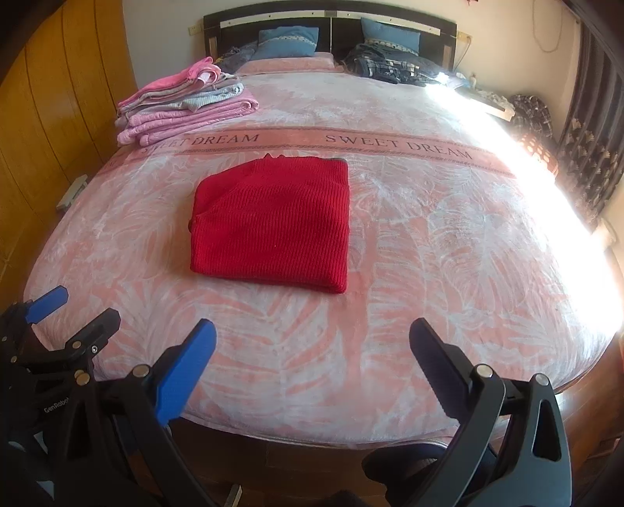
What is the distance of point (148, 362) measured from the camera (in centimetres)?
22.8

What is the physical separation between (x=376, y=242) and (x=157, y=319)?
332 mm

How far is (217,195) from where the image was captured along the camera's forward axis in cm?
34.6

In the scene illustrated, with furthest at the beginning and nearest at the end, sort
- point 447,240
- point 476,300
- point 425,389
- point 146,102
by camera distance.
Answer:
point 146,102 → point 447,240 → point 476,300 → point 425,389

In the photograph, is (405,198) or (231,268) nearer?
(231,268)

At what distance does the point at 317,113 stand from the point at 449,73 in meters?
1.152

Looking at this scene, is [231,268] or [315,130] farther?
[315,130]

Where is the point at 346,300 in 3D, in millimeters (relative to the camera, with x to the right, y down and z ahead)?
(41, 55, 290)

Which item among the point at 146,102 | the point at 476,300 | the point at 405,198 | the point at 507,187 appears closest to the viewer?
the point at 476,300

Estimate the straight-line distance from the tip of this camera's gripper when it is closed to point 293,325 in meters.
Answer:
0.149

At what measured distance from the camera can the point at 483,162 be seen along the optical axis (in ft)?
1.692

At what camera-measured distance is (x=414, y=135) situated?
0.574m

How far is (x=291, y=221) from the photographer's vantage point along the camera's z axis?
1.017 ft

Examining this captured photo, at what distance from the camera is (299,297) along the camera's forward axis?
29.3 cm

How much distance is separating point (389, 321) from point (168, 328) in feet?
0.925

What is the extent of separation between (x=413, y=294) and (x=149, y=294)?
14.66 inches

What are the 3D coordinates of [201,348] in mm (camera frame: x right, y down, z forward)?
(-52, 43, 96)

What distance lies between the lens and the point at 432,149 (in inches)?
20.81

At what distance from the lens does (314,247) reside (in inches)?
11.67

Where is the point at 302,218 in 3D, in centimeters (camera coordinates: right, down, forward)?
(-1.4, -4.8, 31.1)

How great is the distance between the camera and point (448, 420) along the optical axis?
190 mm

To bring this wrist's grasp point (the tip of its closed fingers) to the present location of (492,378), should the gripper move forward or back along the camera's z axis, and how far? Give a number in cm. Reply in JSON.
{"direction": "back", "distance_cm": 7.1}

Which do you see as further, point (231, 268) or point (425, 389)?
point (231, 268)

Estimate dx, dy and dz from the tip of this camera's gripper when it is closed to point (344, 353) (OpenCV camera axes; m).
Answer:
(0.034, 0.072, 0.119)

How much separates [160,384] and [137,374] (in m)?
0.011

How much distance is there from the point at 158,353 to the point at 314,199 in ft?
0.964

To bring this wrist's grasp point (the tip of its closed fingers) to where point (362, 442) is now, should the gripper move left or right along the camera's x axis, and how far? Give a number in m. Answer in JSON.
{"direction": "right", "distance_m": 0.052}
